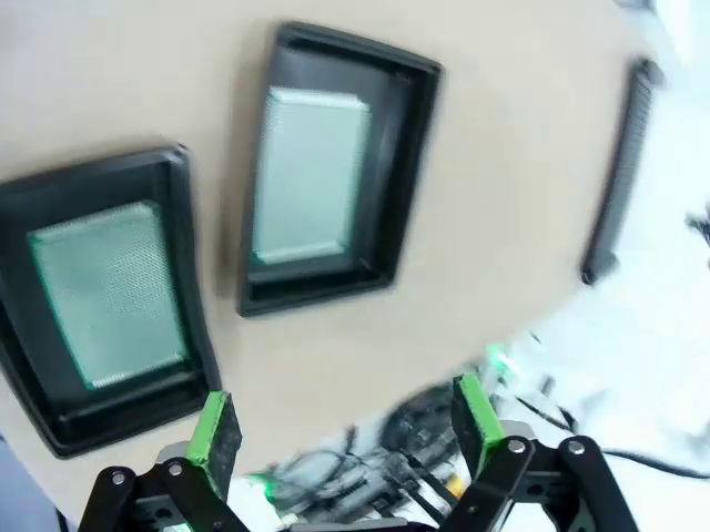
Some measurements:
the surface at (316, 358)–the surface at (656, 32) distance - 118cm.
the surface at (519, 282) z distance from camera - 56cm.
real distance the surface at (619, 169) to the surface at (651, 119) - 31cm.
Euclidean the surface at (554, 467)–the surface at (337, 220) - 24cm.
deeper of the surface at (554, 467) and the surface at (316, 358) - The surface at (316, 358).
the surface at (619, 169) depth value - 61cm.
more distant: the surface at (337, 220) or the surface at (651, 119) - The surface at (651, 119).
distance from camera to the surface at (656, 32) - 72cm.
